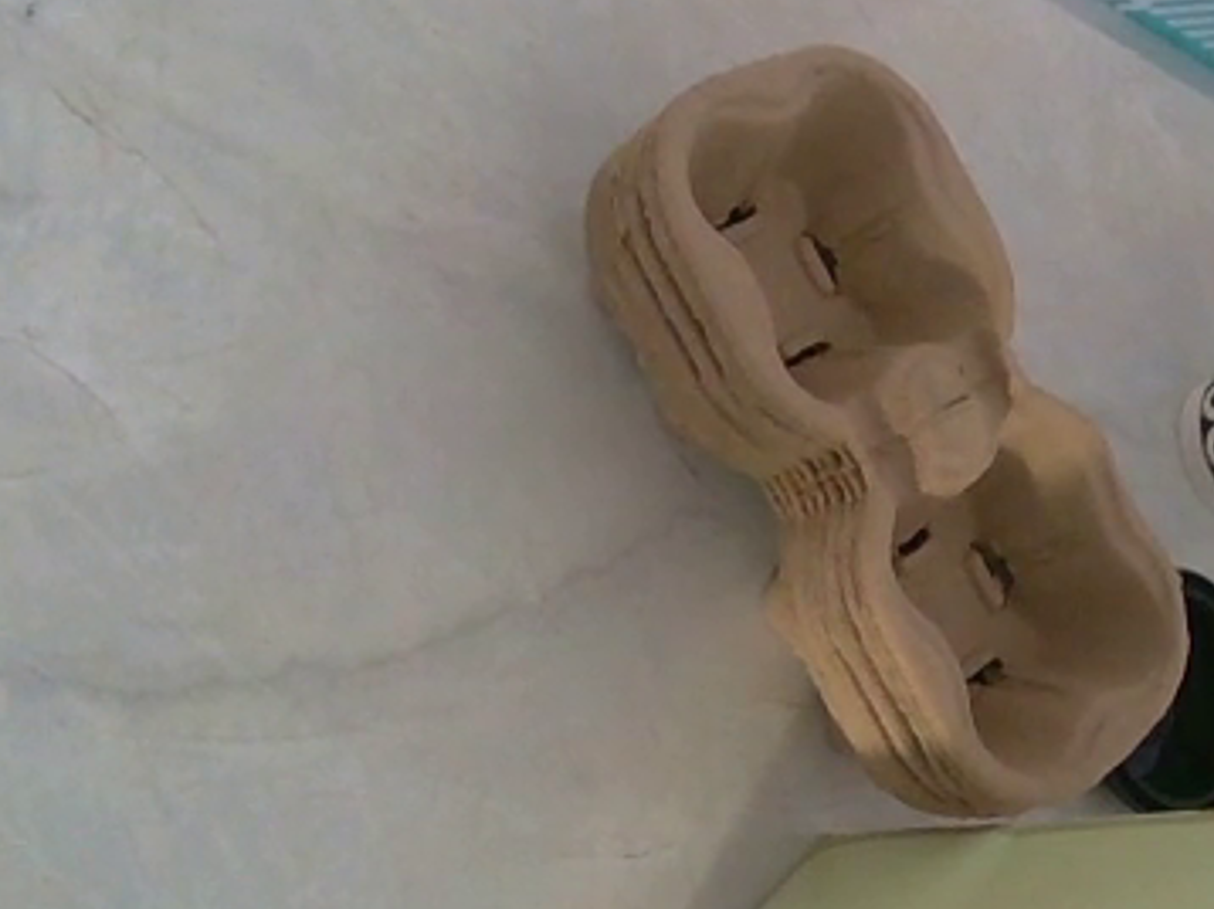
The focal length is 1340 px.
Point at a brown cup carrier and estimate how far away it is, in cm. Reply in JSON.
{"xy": [798, 259], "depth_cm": 39.8}
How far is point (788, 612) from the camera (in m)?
0.372
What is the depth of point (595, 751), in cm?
36.9
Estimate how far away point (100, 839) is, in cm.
29.6
